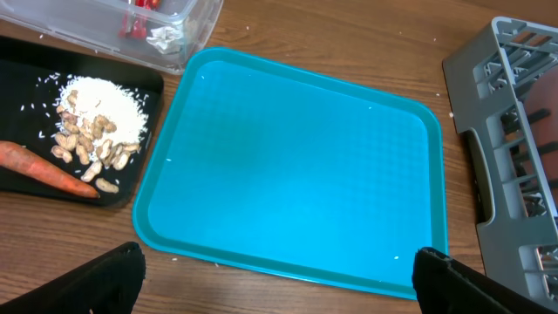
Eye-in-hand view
Question: lateral offset of the orange carrot from the end effector's fingertips.
Answer: Left 28 cm

Question: Along the gripper's axis, how far is the orange carrot ahead of the jaws?
Answer: 20 cm

